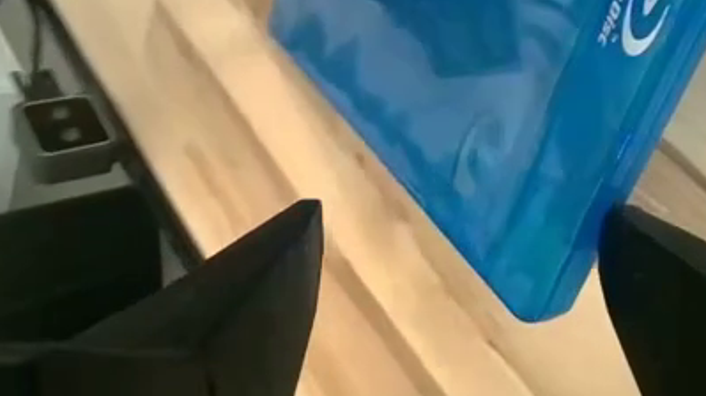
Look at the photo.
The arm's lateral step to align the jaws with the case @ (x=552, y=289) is 2 centimeters to the right.
